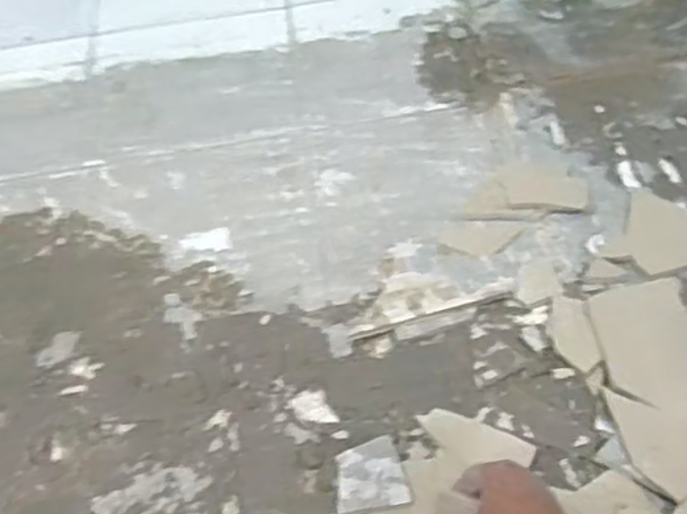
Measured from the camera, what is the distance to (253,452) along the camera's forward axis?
0.808m

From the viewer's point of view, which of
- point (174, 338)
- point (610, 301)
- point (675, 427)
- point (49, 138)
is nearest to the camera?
point (675, 427)

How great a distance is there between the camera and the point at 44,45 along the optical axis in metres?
1.304

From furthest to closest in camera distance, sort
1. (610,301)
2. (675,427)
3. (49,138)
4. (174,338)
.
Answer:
(49,138), (174,338), (610,301), (675,427)

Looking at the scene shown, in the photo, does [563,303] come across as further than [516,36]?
No

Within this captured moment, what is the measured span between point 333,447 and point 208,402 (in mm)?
142

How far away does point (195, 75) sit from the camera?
1204 mm

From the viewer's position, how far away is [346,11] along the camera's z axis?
128.6 cm

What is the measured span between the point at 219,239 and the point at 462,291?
12.28 inches

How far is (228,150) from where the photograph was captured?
3.570ft

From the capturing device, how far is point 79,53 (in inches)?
50.51

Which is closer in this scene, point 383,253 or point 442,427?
point 442,427

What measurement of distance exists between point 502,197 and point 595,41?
0.334 m

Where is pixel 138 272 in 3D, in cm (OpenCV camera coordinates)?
(-23.6, 2.0, 97.4)

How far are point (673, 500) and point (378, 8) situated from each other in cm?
88.4

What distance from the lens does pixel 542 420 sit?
77.3 centimetres

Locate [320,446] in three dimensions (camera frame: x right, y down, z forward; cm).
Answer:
(-2.3, 19.0, 80.6)

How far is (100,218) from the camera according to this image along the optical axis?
1.044 m

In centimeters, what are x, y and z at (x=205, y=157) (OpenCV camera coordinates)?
(-17.5, -12.8, 108.4)

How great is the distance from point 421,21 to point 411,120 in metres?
0.228

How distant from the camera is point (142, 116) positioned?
1.155 meters

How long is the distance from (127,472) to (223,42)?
696mm

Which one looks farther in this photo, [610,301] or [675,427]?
[610,301]
